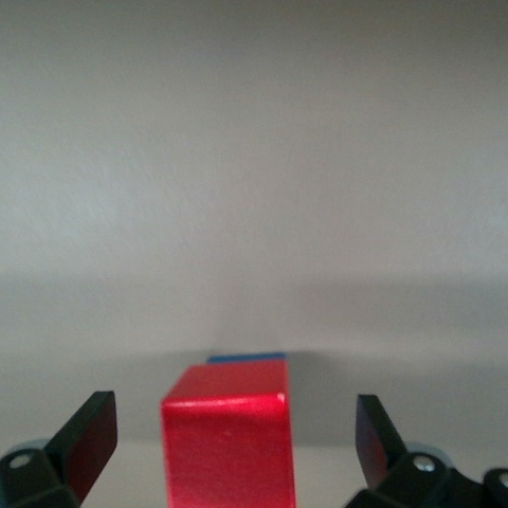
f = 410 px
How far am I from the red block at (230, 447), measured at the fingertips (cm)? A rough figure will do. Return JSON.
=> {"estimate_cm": 2}
